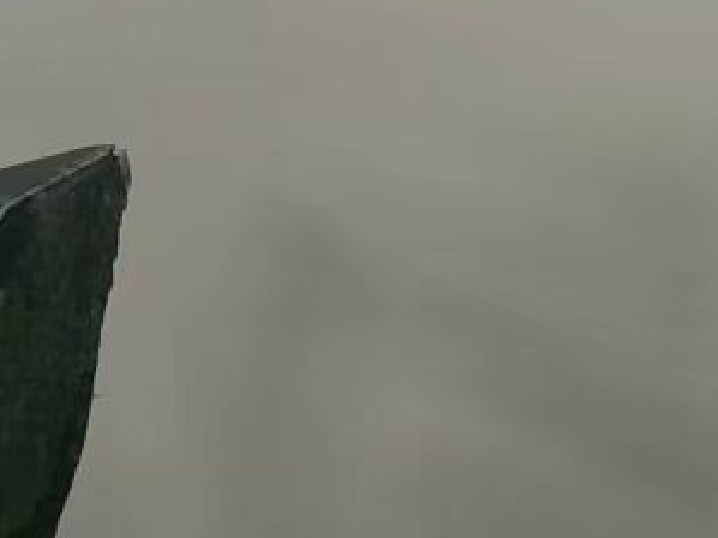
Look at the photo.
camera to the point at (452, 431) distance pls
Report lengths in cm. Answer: 11.9 centimetres.
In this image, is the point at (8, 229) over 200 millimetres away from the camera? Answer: No.
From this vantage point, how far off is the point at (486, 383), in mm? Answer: 122 millimetres.
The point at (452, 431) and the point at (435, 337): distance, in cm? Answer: 1.5 centimetres.
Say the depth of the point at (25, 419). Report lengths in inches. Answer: 2.9 inches.
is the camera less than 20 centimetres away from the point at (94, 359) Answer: Yes.
